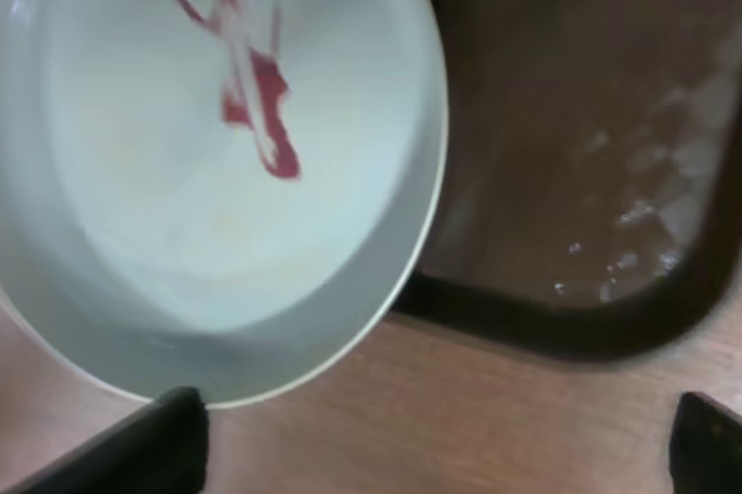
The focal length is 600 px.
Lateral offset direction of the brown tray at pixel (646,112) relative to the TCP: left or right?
right

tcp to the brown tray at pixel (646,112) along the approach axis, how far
0.103 m

